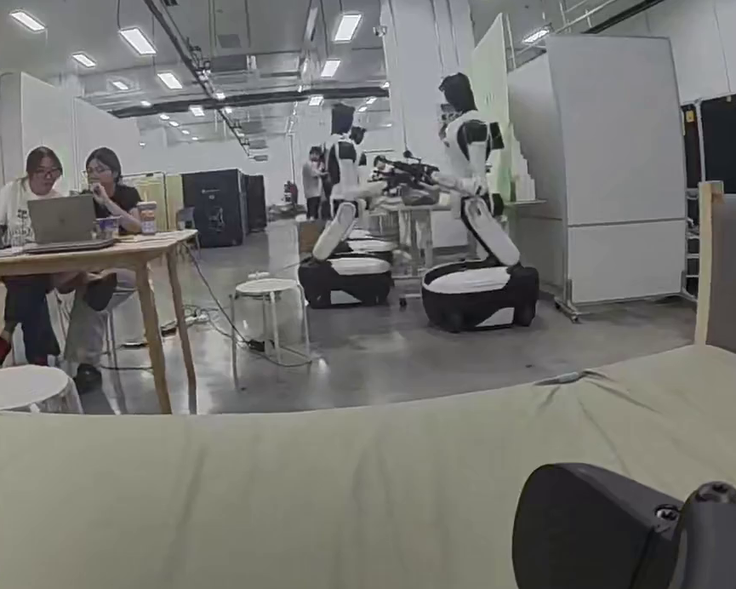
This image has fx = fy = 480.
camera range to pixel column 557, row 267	124.6 inches
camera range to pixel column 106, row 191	82.2 inches
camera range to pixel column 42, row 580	15.9 inches
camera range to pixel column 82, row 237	69.0 inches
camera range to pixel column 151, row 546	19.8 inches
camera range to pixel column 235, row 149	317.8 inches
